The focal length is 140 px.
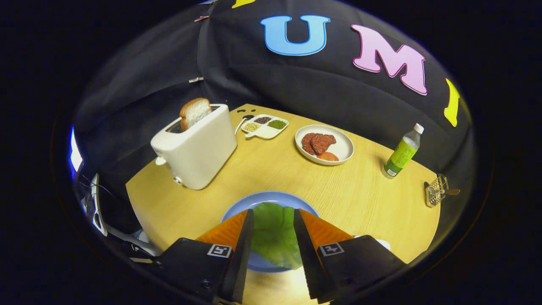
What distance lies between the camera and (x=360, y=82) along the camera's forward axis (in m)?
0.380

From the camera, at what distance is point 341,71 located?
0.391 m

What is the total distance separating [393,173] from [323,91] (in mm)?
456

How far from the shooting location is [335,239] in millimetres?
78

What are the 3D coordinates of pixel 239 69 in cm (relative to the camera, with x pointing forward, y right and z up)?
(62.3, -20.0, 58.5)

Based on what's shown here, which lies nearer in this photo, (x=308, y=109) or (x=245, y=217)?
(x=245, y=217)

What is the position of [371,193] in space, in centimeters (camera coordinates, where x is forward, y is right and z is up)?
(29.4, 25.7, -10.9)

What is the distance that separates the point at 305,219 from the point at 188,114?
31.7 cm

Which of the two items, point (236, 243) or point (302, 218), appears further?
point (302, 218)

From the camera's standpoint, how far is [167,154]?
217mm

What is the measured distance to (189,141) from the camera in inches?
9.51

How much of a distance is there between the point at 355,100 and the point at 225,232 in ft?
2.016

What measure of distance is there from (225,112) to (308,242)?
1.165 ft

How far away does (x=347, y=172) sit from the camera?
0.362 meters

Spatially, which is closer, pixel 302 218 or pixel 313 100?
pixel 302 218

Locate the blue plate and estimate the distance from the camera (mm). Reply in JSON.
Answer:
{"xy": [271, 198], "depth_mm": 287}

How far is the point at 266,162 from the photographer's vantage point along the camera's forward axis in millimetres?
399

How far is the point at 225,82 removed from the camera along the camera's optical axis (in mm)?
736

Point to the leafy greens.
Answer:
(272, 233)
